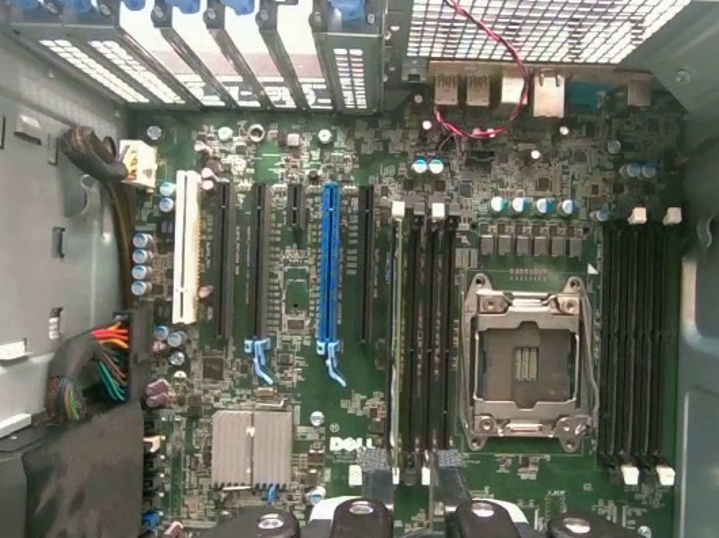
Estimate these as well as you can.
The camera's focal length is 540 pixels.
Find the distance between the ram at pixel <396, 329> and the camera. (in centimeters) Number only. 30
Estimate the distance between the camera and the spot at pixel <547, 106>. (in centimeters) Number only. 28
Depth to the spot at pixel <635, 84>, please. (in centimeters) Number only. 28
